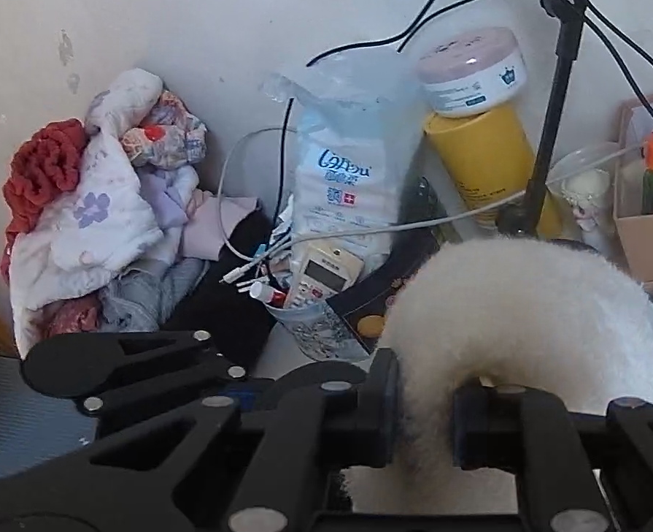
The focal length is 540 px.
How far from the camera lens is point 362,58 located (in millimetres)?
435

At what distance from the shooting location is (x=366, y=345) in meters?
0.523

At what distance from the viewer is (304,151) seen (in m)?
0.434

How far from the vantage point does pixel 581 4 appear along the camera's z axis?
0.316 m

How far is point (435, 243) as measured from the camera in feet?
1.697

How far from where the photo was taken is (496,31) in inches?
16.56

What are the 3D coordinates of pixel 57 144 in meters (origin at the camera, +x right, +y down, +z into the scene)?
(-0.342, -0.144, 0.610)

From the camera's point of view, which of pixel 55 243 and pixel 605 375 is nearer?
pixel 605 375

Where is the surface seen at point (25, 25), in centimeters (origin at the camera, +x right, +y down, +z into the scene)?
(-58.2, -42.5, 82.9)

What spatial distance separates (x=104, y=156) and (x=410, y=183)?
0.387 m

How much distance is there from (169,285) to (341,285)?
0.815 feet

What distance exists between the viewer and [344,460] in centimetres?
9.5

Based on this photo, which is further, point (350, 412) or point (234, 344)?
point (234, 344)

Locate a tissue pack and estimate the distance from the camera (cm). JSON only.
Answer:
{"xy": [344, 175], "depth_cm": 42.6}

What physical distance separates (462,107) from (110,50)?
59.5 centimetres

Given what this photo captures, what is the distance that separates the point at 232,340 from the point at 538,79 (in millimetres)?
427

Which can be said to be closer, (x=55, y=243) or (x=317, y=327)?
(x=317, y=327)

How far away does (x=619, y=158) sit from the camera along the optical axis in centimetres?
37.5
